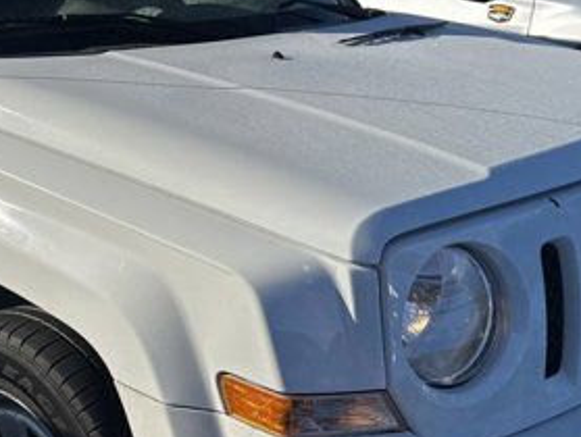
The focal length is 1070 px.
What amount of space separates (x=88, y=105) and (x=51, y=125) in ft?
0.31

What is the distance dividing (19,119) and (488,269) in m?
1.03

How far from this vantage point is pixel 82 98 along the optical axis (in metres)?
2.30

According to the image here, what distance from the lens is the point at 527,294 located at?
204cm

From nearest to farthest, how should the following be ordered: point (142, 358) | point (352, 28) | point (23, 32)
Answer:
point (142, 358)
point (23, 32)
point (352, 28)

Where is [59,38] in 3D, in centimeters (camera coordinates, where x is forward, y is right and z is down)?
(274, -60, -47)

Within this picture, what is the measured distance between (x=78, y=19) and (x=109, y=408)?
1.22m

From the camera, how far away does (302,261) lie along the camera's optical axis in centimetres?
186

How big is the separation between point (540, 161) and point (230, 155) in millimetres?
610

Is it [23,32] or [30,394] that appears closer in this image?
[30,394]

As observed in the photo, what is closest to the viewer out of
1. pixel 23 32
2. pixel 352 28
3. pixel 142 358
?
pixel 142 358

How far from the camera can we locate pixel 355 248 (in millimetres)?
1839

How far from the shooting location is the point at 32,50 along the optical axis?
2651 mm

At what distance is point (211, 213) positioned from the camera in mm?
1980

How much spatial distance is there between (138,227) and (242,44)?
1046 millimetres

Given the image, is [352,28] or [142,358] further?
[352,28]

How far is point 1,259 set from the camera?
218cm

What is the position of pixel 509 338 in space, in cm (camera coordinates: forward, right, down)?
(202, 40, 22)

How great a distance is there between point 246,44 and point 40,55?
58 cm

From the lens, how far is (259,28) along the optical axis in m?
3.11

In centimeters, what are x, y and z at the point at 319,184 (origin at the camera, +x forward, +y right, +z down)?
(197, 5, -6)

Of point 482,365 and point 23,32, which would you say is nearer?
point 482,365

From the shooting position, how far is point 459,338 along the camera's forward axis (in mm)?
1996
